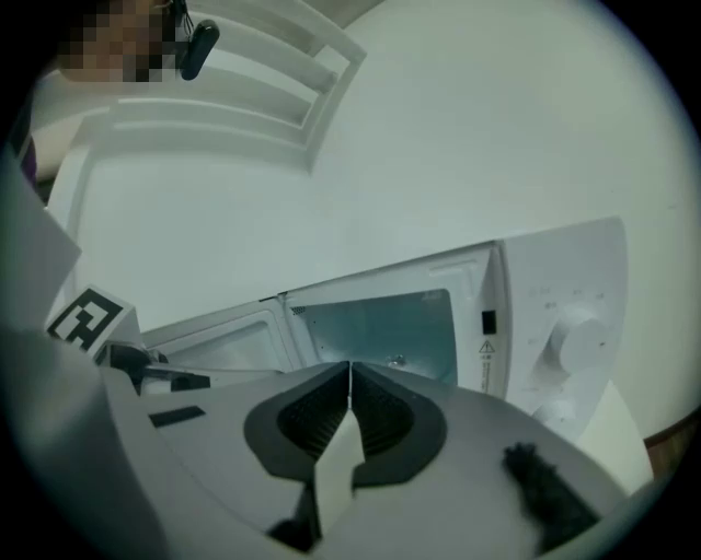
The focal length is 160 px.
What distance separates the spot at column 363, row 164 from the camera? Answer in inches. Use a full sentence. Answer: The z-distance from the camera to the spot at column 363, row 164 is 22.0 inches.
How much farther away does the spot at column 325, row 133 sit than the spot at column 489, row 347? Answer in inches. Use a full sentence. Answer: Taking the spot at column 489, row 347 as the reference, the spot at column 325, row 133 is farther away by 20.9 inches.
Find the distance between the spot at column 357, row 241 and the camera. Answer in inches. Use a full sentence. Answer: The range from the camera to the spot at column 357, row 241 is 25.0 inches.
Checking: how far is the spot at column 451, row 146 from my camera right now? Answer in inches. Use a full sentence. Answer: Along the camera's viewing axis, the spot at column 451, row 146 is 14.1 inches out.
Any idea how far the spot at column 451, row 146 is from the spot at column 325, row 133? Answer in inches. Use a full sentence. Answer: Measured point to point, the spot at column 451, row 146 and the spot at column 325, row 133 are 23.6 inches apart.
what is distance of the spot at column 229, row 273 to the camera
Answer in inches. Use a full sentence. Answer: The depth of the spot at column 229, row 273 is 17.6 inches.
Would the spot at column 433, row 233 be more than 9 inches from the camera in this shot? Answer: Yep
